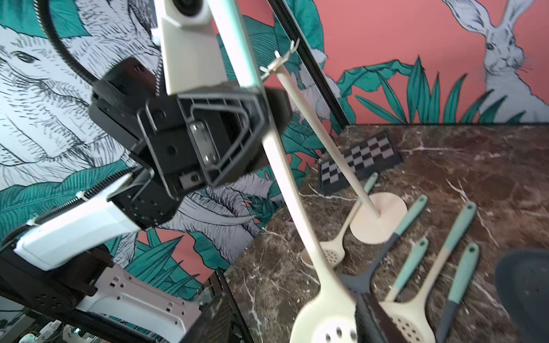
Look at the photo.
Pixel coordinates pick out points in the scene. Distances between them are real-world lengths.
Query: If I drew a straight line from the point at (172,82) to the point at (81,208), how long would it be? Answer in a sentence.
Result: The straight-line distance between the point at (172,82) and the point at (81,208) is 22.9 cm.
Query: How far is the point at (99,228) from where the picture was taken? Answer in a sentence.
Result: From the viewpoint of this photo, the point at (99,228) is 29.7 cm away.
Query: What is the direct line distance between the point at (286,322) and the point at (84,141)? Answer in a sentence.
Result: The actual distance between the point at (286,322) and the point at (84,141) is close to 63.0 cm.
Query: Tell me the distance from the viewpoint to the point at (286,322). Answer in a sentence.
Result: The z-distance from the camera to the point at (286,322) is 51.3 cm.
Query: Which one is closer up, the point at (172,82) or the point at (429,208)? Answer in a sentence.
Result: Weighing the point at (172,82) against the point at (429,208) for camera distance, the nearer is the point at (172,82).
